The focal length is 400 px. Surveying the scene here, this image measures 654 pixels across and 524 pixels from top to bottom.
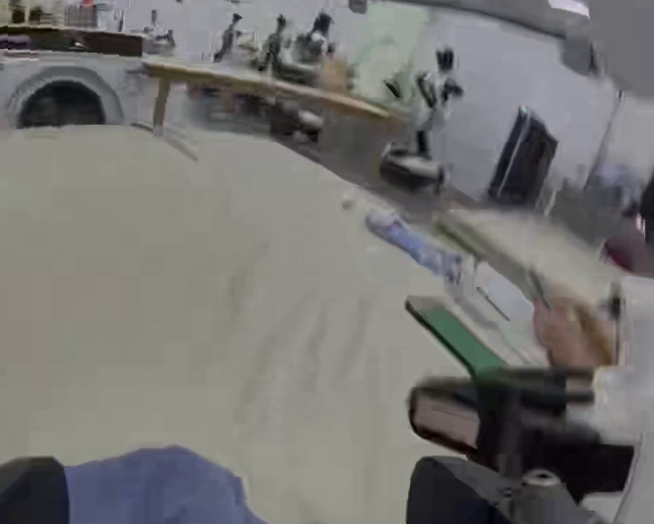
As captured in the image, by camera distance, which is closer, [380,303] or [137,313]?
[137,313]

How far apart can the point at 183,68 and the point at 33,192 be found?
3.659ft

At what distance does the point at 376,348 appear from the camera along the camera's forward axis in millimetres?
515

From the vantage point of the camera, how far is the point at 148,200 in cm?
63.6

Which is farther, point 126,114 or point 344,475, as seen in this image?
point 126,114

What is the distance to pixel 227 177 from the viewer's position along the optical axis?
0.90 m

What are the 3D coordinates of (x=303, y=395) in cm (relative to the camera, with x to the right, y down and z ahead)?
(-2.0, 13.4, 38.5)

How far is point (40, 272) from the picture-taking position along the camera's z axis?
36.6 cm

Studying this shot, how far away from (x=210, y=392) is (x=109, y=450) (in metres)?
0.11

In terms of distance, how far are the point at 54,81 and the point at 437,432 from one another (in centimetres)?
150.9

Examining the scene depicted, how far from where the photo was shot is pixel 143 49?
1.27m

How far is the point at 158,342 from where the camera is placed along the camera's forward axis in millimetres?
361

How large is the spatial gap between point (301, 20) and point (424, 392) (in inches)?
278.28

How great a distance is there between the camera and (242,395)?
13.72 inches

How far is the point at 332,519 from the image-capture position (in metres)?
0.27

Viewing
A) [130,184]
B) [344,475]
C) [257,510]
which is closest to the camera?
[257,510]

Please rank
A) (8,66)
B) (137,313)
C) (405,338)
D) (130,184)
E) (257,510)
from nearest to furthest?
(257,510) < (137,313) < (405,338) < (130,184) < (8,66)

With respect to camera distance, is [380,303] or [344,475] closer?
[344,475]

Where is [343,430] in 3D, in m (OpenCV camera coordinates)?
(0.021, 0.161, 0.363)

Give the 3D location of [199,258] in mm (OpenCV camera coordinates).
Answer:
(-176, -5, 533)

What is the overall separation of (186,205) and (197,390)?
0.43 metres

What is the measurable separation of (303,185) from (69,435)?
934mm

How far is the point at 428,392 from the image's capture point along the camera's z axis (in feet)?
0.77
